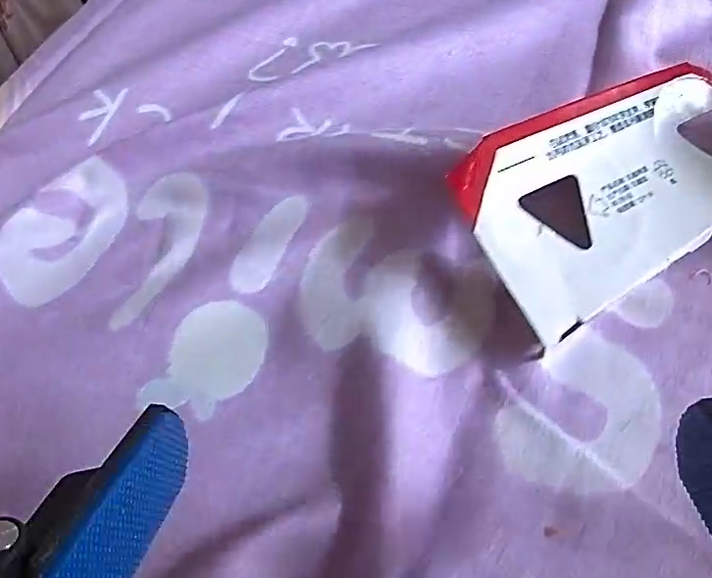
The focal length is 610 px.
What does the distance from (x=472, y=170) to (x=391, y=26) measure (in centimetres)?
11.6

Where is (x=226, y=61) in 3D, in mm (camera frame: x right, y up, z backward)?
(-59, 98, -248)

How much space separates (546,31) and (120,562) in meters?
0.24

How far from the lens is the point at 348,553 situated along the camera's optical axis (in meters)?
0.14

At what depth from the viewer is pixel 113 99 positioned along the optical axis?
0.809 feet

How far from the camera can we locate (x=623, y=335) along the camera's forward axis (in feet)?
0.51

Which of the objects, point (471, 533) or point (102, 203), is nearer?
point (471, 533)

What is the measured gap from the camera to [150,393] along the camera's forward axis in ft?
0.56

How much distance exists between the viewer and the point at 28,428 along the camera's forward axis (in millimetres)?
172

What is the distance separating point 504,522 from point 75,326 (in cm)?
14.7

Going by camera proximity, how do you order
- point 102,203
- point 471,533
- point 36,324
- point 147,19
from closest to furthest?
point 471,533
point 36,324
point 102,203
point 147,19

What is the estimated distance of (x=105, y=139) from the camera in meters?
0.23

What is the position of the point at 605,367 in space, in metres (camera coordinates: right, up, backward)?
(0.066, -0.022, -0.150)

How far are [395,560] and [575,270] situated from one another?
0.09m

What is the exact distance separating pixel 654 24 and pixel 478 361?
0.18 meters

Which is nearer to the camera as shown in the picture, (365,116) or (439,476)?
(439,476)

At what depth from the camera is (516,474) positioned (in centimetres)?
14.0

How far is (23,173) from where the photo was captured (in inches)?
9.10

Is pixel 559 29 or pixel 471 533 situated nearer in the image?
pixel 471 533

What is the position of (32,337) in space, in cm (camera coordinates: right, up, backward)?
(-11.4, -1.9, -19.1)

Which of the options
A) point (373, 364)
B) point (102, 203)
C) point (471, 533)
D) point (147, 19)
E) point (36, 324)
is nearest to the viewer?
point (471, 533)

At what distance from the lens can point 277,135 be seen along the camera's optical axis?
216mm
